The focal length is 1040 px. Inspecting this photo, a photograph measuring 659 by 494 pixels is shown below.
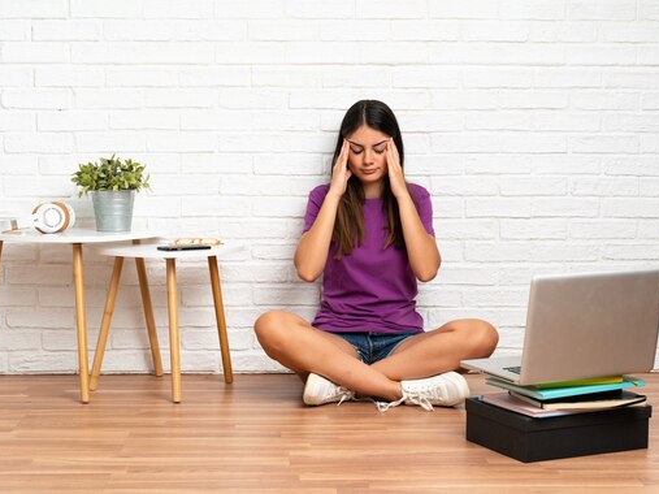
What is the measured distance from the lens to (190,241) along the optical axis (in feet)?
10.3

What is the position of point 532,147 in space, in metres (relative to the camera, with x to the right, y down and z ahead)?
(0.68, -0.33, 3.47)

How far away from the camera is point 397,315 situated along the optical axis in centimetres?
323

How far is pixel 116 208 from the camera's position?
10.3 feet

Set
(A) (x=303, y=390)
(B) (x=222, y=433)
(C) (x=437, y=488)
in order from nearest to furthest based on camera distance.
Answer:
(C) (x=437, y=488) → (B) (x=222, y=433) → (A) (x=303, y=390)

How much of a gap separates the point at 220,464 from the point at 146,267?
50.1 inches

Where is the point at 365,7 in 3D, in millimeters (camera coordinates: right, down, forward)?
(119, -786, 3401)

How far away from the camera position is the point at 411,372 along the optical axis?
2965 millimetres

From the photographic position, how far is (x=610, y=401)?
2444mm

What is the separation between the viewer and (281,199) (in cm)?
344

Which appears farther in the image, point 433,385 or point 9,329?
point 9,329

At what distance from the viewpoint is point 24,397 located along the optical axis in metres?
3.07

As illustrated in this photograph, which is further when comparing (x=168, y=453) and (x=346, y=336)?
(x=346, y=336)

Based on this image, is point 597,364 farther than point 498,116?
No

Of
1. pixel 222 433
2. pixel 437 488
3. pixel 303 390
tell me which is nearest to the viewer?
pixel 437 488

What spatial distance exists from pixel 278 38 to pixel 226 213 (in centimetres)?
60

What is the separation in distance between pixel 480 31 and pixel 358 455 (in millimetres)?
1626

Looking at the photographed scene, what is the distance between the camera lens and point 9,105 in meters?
3.38

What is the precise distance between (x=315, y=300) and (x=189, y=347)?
0.45 metres

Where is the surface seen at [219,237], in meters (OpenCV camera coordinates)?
(-0.37, -0.03, 3.44)

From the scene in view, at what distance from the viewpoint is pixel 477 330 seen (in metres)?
2.99

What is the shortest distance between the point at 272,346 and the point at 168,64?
104 cm

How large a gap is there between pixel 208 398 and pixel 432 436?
78 cm
